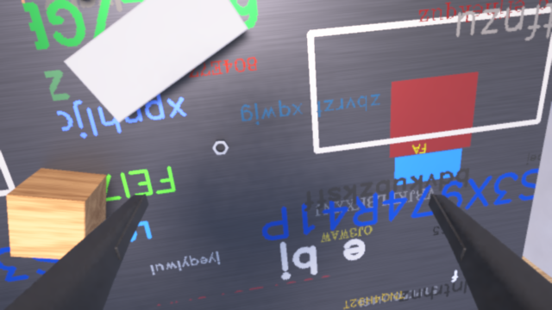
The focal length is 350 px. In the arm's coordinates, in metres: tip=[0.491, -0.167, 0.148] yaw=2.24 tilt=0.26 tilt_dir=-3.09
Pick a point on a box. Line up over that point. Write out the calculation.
Box: at (153, 50)
Where the gripper would land: (258, 119)
Offset right in the image ≈ -0.061 m
Offset up in the image ≈ 0.049 m
Image right, in the arm's axes = (cos(yaw), sin(yaw)) = (cos(2.24), sin(2.24)) = (-0.620, 0.784)
Image up, in the arm's axes = (-sin(yaw), cos(yaw)) = (-0.784, -0.620)
Move = offset right · image right + offset up · image up = -0.061 · (-0.620, 0.784) + 0.049 · (-0.784, -0.620) = (-0.001, -0.078) m
Target = tip + move = (0.491, -0.167) + (-0.001, -0.078) = (0.490, -0.245) m
Length of the move = √((-0.001)² + (-0.078)²) = 0.078 m
Already lined up (within 0.02 m)? 0.078 ≥ 0.02, so no
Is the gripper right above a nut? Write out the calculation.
Nut: at (220, 151)
Where the gripper would land: (258, 119)
Offset right in the image ≈ -0.027 m
Offset up in the image ≈ -0.021 m
Image right, in the arm's axes = (cos(yaw), sin(yaw)) = (cos(2.24), sin(2.24)) = (-0.620, 0.784)
Image up, in the arm's axes = (-sin(yaw), cos(yaw)) = (-0.784, -0.620)
Move = offset right · image right + offset up · image up = -0.027 · (-0.620, 0.784) + (-0.021) · (-0.784, -0.620) = (0.033, -0.008) m
Target = tip + move = (0.491, -0.167) + (0.033, -0.008) = (0.524, -0.175) m
Length of the move = √(0.033² + (-0.008)²) = 0.034 m
Lined up (within 0.02 m)? 0.034 ≥ 0.02, so no
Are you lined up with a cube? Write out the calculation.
Cube: at (54, 212)
Where the gripper would land: (258, 119)
Offset right in the image ≈ -0.125 m
Offset up in the image ≈ -0.040 m
Image right, in the arm's axes = (cos(yaw), sin(yaw)) = (cos(2.24), sin(2.24)) = (-0.620, 0.784)
Image up, in the arm's axes = (-sin(yaw), cos(yaw)) = (-0.784, -0.620)
Move = offset right · image right + offset up · image up = -0.125 · (-0.620, 0.784) + (-0.040) · (-0.784, -0.620) = (0.109, -0.073) m
Target = tip + move = (0.491, -0.167) + (0.109, -0.073) = (0.600, -0.240) m
Length of the move = √(0.109² + (-0.073)²) = 0.131 m
Lined up (within 0.02 m)? 0.131 ≥ 0.02, so no
